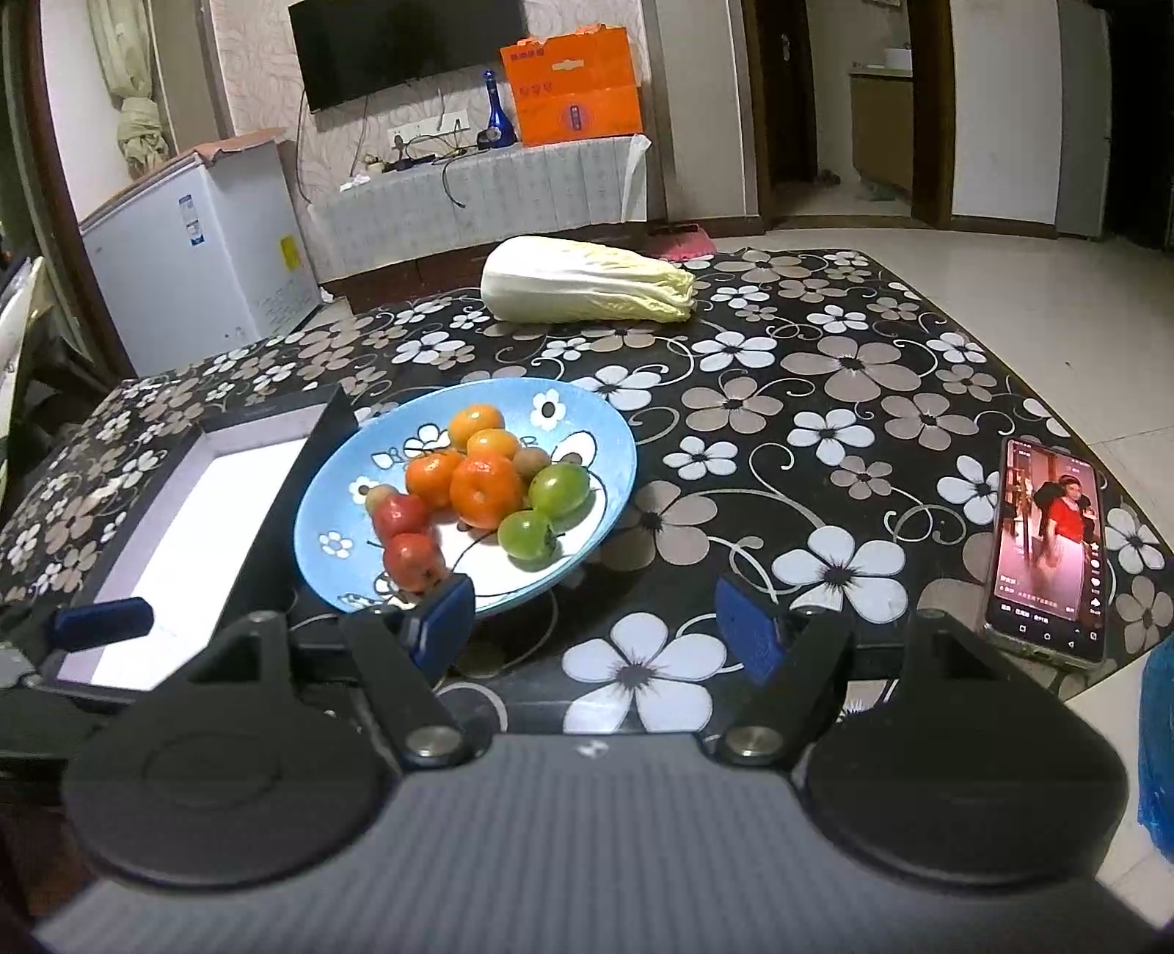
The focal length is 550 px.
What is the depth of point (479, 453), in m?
0.299
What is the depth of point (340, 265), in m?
1.805
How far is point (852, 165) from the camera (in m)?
2.934
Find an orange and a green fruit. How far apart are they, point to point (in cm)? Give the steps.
Orange: pixel (486, 488), depth: about 28.2 cm
Green fruit: pixel (523, 534), depth: about 26.7 cm
Gap in the image plane: about 3.1 cm
Depth gap = 28.2 - 26.7 = 1.5 cm
Total distance = sqrt(gap in the image plane^2 + depth gap^2) = sqrt(3.1^2 + 1.5^2) = 3.4 cm
